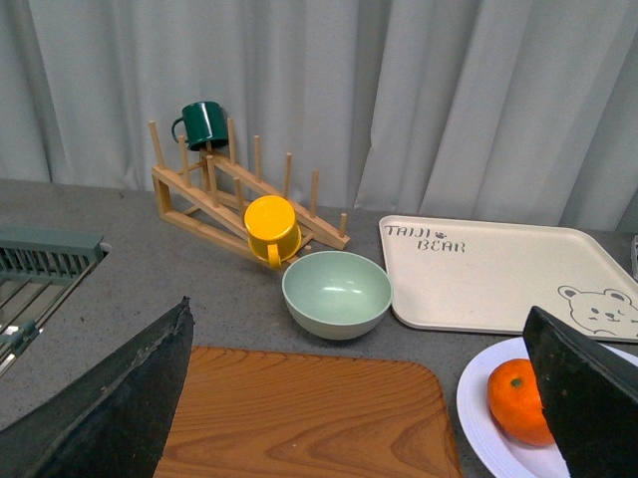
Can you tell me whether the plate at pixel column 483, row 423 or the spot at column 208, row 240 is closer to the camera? The plate at pixel column 483, row 423
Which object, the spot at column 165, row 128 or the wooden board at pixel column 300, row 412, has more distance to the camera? The spot at column 165, row 128
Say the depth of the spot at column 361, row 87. About 67cm
